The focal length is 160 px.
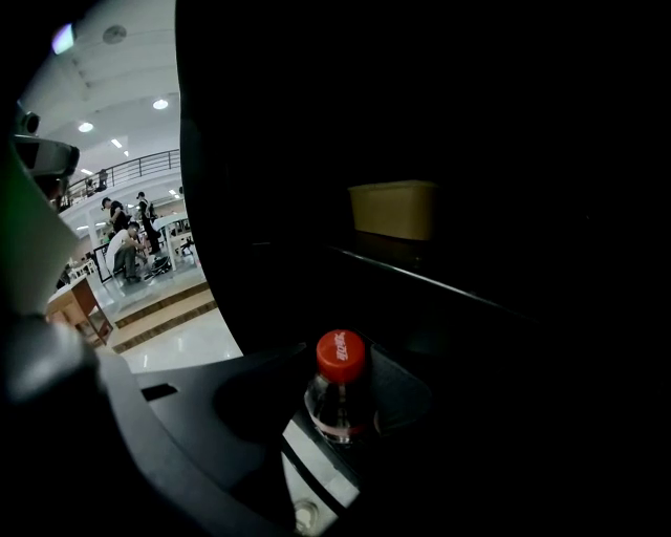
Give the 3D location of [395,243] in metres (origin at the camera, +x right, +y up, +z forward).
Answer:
(0.045, 0.020, 0.121)

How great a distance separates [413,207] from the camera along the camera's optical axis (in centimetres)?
11.4

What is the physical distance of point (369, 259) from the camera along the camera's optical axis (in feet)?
0.319

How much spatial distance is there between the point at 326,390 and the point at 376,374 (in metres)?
0.033

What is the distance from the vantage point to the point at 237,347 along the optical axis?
1008 millimetres

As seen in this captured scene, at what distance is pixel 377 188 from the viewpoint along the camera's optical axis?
0.422 ft

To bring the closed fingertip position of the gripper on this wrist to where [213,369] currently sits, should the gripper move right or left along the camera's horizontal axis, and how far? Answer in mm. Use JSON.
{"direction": "left", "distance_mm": 43}

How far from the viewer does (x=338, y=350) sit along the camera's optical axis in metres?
0.091

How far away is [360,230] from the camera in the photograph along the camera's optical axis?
172 millimetres

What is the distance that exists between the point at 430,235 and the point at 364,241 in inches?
2.20

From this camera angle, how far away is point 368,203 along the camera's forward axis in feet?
0.479

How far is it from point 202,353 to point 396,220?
151.7 cm

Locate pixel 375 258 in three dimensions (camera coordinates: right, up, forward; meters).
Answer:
(0.023, 0.007, 0.096)

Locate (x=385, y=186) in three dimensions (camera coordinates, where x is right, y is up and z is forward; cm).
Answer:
(3.9, 7.0, 12.2)

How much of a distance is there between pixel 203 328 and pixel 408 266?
5.791ft

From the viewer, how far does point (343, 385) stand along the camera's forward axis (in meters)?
0.084

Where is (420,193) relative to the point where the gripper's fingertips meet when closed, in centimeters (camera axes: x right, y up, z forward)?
(6.9, 11.1, -0.1)

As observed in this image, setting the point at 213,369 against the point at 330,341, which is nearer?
the point at 213,369

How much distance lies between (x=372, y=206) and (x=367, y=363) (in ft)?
0.427

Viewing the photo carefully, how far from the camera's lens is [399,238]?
0.134 m

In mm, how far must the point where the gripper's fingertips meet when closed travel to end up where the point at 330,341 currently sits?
14

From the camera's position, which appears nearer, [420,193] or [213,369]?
[213,369]

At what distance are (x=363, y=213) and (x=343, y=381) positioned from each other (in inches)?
5.80
